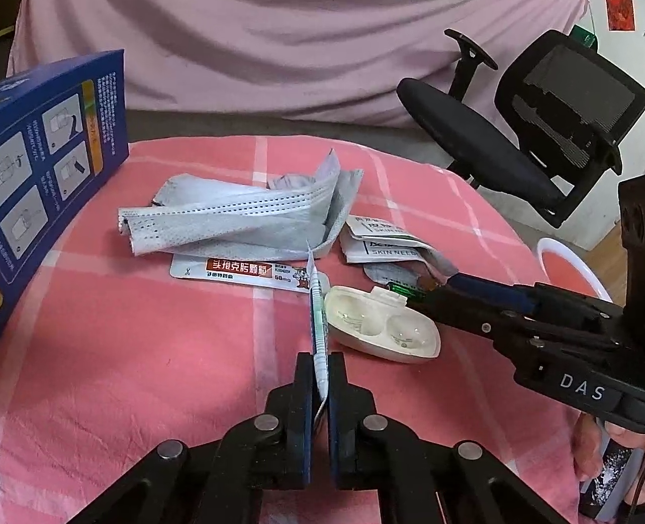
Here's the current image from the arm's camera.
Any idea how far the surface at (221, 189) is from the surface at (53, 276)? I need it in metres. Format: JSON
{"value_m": 0.092}
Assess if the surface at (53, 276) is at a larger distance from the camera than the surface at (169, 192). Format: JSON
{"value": false}
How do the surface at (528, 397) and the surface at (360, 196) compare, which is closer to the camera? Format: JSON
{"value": "surface at (528, 397)"}
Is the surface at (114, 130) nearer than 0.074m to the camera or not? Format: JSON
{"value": false}
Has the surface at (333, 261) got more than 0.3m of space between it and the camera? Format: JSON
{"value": false}
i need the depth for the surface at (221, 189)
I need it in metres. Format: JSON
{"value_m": 0.143}
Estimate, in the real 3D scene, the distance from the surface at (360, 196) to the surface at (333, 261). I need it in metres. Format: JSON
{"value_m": 0.084}
